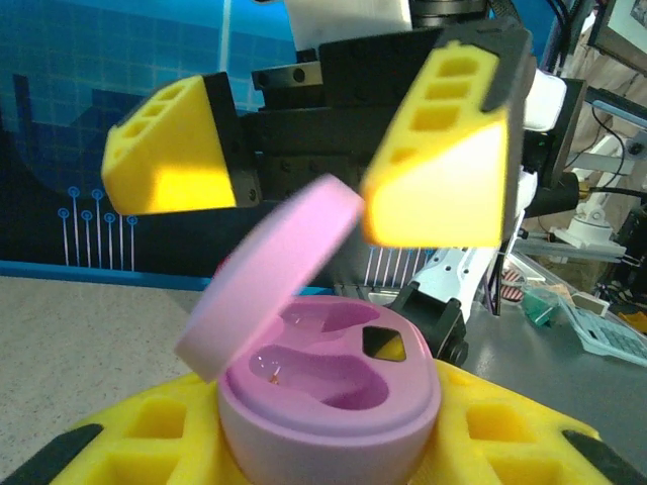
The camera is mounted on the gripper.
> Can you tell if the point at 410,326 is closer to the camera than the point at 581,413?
Yes
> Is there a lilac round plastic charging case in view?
Yes
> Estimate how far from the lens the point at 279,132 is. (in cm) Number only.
18.1
